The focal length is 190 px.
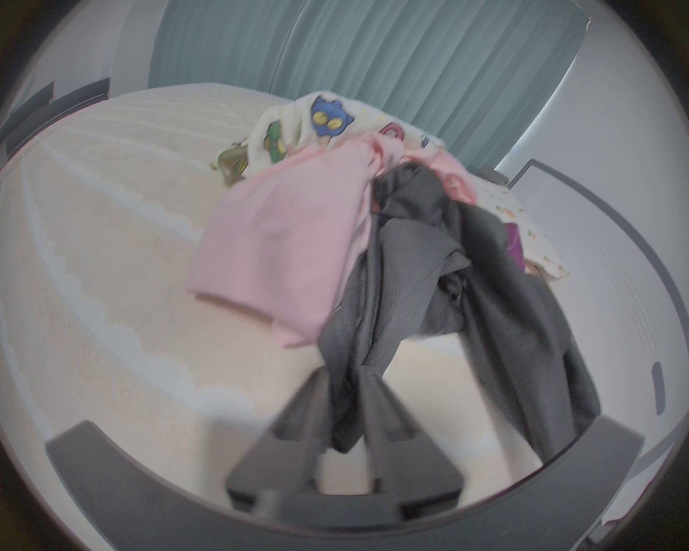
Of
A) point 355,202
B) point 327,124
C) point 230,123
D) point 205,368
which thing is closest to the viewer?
point 205,368

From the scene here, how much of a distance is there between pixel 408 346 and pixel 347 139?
0.174 meters

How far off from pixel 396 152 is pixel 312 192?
0.370 feet

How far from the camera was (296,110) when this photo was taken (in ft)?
0.358

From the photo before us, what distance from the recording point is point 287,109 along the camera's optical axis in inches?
4.23

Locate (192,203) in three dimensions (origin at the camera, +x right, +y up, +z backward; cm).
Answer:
(-11.2, 5.4, -11.0)

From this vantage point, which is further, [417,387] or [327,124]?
[327,124]

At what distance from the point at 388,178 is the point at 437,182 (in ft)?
0.140

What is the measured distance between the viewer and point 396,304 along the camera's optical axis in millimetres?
87

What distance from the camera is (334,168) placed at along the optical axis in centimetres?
9.8

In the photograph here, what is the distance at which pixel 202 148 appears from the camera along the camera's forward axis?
15.8cm

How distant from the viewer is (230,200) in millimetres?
93

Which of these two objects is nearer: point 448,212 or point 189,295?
point 189,295

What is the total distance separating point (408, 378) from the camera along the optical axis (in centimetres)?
9.9

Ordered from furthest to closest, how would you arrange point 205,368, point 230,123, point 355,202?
point 230,123 > point 355,202 > point 205,368

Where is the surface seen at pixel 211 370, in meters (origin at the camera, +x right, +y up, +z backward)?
(-0.056, -0.041, -0.064)

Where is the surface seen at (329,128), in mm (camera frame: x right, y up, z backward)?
(-12, 126, -134)

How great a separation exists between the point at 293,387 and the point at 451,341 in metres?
0.124

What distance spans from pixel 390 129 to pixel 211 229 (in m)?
0.185

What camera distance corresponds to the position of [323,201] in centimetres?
8.5

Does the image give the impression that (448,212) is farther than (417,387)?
Yes

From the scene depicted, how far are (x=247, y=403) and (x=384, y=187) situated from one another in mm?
168

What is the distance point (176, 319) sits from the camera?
0.068 metres
